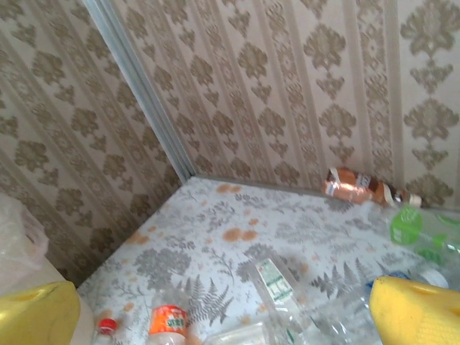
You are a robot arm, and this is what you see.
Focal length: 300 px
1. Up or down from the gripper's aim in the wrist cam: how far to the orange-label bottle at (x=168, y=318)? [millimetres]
down: 318
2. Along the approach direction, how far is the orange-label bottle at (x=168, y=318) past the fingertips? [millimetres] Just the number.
255
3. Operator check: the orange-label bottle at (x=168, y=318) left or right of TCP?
left
